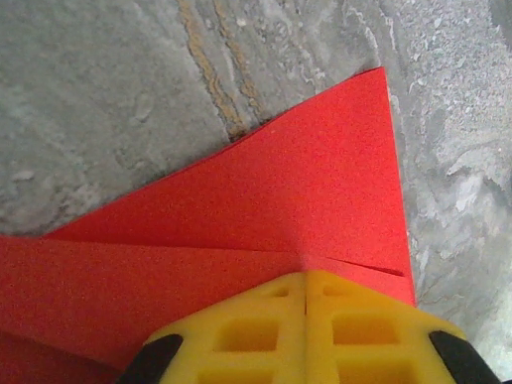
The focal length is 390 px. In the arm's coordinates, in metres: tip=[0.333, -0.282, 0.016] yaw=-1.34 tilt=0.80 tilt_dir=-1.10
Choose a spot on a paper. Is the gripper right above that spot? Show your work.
Paper: at (302, 195)
Spot straight below the gripper: (296, 289)
Gap right in the image ≈ -0.002 m
Gap up in the image ≈ 0.026 m
Image right, in the arm's axes = (cos(yaw), sin(yaw)) = (cos(-1.34), sin(-1.34)) = (0.229, -0.973)
Image up, in the arm's axes = (-sin(yaw), cos(yaw)) = (0.973, 0.229)
Move = gap right · image right + gap up · image up = -0.002 · (0.229, -0.973) + 0.026 · (0.973, 0.229) = (0.025, 0.008) m
Goal = tip + move = (0.333, -0.282) + (0.025, 0.008) = (0.358, -0.274) m
Distance to move = √(0.025² + 0.008²) = 0.026 m
Lined up (within 0.02 m)? 0.026 ≥ 0.02, so no
